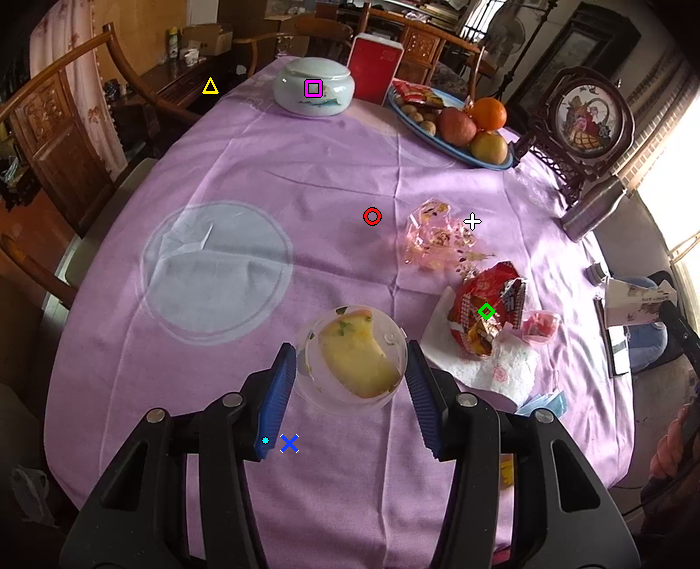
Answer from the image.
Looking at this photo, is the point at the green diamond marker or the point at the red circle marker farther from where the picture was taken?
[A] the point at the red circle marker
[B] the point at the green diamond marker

A

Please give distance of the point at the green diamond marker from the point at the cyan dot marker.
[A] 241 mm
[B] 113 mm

A

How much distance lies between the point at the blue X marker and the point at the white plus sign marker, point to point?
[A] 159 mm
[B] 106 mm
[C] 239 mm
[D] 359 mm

D

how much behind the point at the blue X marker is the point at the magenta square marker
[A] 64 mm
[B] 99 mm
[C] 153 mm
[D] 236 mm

C

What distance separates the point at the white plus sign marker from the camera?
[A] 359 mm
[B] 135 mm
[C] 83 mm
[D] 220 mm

A

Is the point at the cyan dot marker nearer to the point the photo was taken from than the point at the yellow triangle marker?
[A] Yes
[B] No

A

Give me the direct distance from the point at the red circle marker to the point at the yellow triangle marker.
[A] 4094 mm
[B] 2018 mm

B

